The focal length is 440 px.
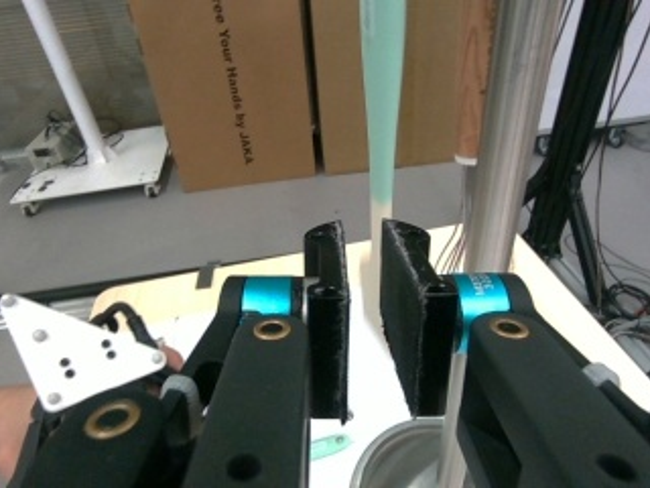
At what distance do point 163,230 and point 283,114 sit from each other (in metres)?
0.69

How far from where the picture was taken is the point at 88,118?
2029 mm

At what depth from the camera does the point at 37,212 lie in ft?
6.50

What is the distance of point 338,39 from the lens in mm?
1677

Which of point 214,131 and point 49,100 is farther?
point 49,100

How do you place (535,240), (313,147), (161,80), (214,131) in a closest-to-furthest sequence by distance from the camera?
(535,240) → (161,80) → (214,131) → (313,147)

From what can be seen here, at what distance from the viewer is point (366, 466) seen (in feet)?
1.21

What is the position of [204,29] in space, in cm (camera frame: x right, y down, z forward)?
(-44.5, -78.9, 160.7)

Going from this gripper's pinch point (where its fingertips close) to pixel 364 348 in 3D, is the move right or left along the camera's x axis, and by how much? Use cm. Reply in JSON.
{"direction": "right", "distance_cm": 3.5}

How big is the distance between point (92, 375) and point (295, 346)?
22.2 cm

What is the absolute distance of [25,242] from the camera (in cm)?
179.4

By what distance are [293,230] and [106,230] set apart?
79.2 centimetres

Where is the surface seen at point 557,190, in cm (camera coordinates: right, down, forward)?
(68.8, -16.0, 131.4)

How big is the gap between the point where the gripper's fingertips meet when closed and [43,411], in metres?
0.24

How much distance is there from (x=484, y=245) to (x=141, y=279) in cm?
154.5

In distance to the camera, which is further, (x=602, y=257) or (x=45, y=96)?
(x=45, y=96)

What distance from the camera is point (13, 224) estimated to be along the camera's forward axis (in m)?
1.92

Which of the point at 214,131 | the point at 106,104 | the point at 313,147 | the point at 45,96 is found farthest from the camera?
the point at 106,104

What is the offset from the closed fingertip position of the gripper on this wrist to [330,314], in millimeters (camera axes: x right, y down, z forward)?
(-6, 6, -36)

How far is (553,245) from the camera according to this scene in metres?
1.41

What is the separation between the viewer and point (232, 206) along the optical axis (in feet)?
6.17

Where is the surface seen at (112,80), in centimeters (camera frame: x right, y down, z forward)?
(-117.6, -90.7, 241.2)

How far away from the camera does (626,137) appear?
2.07 m

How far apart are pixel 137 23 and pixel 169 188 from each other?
72.3 centimetres

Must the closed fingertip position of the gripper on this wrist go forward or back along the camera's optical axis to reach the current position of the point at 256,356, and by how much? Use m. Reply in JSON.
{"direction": "back", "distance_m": 0.053}

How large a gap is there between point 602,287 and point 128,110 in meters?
2.47

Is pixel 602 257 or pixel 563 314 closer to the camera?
pixel 563 314
